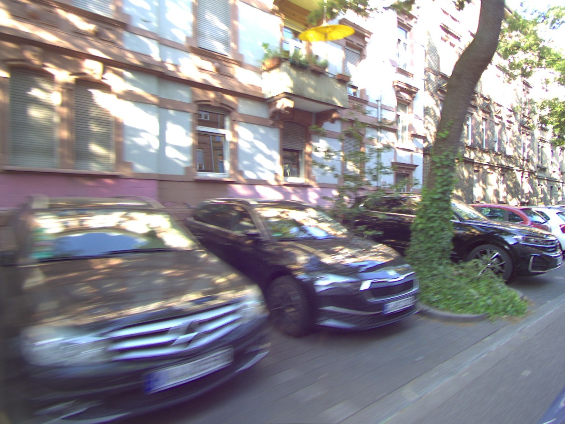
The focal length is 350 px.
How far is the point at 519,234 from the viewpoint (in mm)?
6186

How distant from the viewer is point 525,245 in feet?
20.0

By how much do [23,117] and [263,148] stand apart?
21.5 ft

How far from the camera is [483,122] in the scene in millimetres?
23970

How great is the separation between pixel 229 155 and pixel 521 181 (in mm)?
26254

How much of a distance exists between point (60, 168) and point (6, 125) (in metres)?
1.28

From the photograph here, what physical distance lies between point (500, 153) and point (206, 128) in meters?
23.0

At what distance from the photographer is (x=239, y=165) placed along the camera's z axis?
11.5 metres

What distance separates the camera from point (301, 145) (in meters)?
13.4

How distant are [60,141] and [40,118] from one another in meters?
0.63

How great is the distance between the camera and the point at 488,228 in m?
6.45

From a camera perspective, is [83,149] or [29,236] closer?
[29,236]

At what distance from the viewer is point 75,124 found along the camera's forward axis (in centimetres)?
871

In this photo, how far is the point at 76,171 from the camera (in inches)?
334

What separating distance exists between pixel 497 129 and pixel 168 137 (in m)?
24.5

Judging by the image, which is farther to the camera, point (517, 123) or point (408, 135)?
point (517, 123)

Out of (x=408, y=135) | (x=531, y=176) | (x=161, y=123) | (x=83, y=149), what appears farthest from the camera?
(x=531, y=176)

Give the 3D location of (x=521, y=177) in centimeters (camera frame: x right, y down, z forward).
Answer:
(1919, -263, 2729)

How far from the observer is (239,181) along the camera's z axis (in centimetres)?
1151

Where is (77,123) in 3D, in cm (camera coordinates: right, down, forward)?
(-497, -206, 875)

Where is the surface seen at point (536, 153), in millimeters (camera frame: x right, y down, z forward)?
(22382, -4924, 29777)

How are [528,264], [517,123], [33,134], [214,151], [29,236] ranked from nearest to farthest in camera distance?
[29,236] < [528,264] < [33,134] < [214,151] < [517,123]

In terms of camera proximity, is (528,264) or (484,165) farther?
(484,165)
